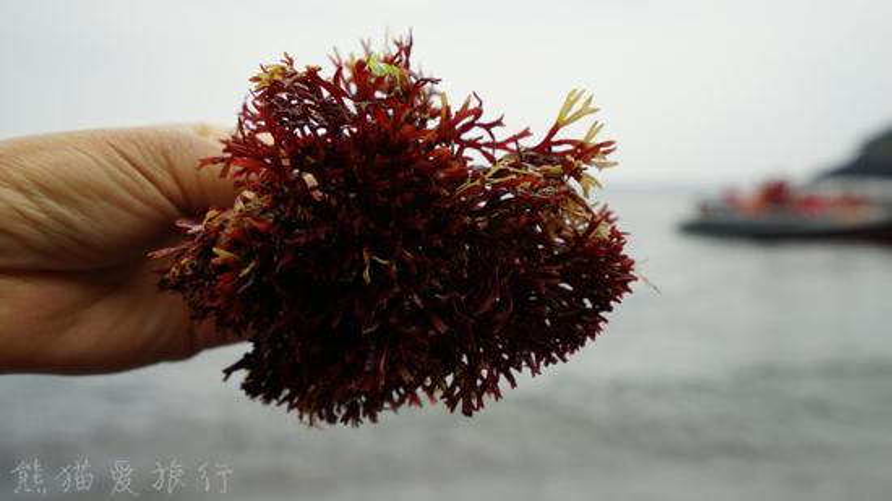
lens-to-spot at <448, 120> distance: 0.220 meters
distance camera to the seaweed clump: 0.215 meters
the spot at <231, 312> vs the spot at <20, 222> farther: the spot at <20, 222>
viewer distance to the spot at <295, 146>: 0.217 meters
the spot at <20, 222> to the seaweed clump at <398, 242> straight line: 0.156 meters
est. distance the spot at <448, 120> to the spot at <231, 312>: 0.075 meters
